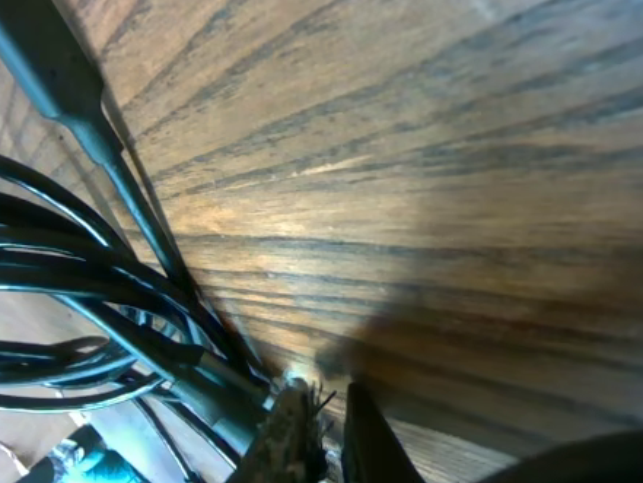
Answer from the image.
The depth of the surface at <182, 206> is 99 mm.
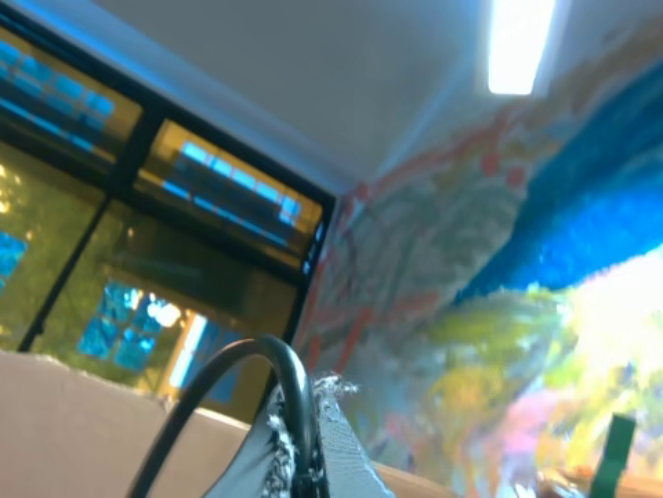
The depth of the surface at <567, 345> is 1136 mm.
